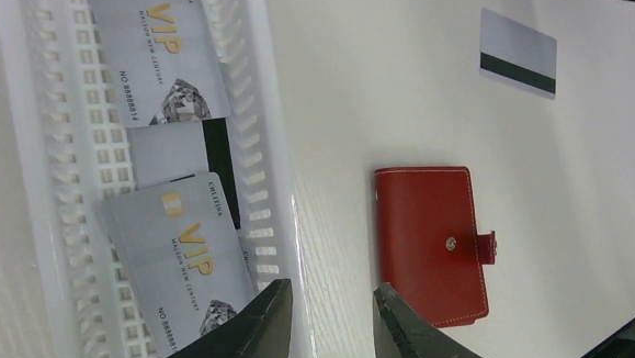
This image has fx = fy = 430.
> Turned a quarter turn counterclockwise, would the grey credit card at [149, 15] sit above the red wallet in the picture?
no
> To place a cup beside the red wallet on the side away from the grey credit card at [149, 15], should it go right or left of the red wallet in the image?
right
